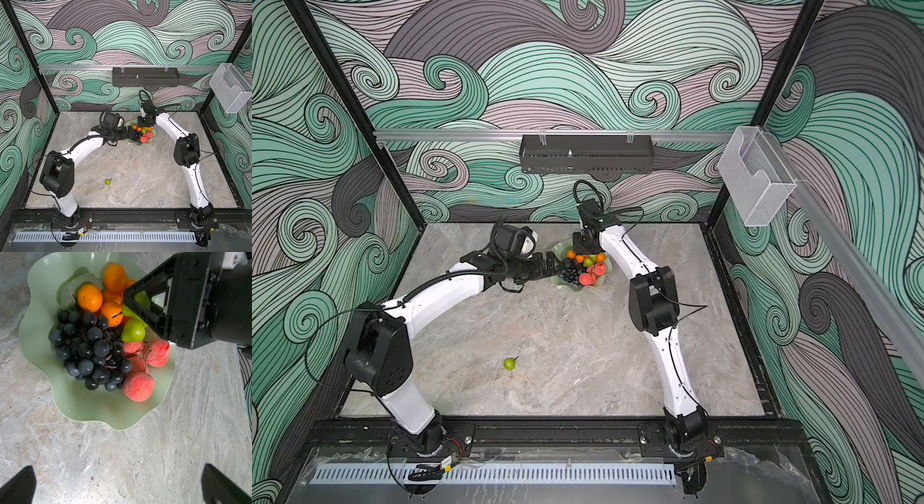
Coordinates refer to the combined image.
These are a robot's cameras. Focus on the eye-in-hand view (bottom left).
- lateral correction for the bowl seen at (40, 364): left
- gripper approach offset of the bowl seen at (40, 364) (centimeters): 10
